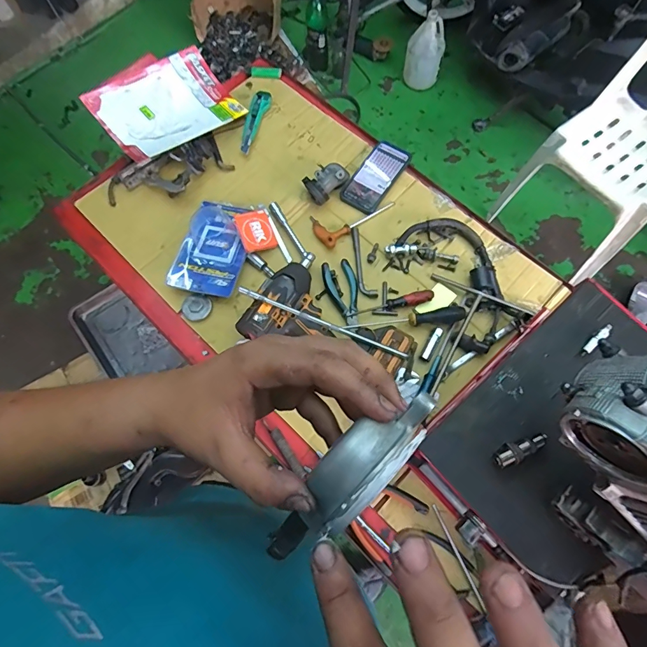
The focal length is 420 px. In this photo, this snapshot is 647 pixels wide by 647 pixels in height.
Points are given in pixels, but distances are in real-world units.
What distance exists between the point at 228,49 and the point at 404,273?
1.859 meters

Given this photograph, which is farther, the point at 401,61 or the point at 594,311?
the point at 401,61

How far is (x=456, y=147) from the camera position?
1792 millimetres

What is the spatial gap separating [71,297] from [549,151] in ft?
5.749

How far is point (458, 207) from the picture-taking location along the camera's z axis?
0.839 metres

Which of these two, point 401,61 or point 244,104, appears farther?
point 401,61

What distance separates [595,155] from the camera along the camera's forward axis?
1.258 metres

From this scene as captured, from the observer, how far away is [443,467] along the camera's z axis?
0.557 m

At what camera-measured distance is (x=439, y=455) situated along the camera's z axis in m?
0.558

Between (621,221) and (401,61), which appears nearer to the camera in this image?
(621,221)

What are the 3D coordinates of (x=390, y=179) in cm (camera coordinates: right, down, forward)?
(13.9, -29.6, 85.8)

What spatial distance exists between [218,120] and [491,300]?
0.683 m

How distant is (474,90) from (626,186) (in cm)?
89.7

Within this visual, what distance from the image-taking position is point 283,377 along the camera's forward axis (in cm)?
22.8

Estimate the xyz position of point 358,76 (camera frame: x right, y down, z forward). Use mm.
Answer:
(164, -1144, 1928)

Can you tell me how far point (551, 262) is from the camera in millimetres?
1584

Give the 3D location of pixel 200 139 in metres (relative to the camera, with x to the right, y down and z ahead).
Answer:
(-0.256, -0.381, 0.863)

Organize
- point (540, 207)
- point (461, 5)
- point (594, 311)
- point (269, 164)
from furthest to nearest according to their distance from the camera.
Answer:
point (461, 5)
point (540, 207)
point (269, 164)
point (594, 311)

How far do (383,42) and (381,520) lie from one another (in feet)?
6.675

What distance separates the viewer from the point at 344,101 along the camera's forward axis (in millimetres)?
1903

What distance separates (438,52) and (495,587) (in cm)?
209.6

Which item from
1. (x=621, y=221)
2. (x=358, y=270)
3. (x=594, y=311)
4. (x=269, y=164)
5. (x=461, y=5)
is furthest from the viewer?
(x=461, y=5)

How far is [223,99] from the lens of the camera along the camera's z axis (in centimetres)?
93.0
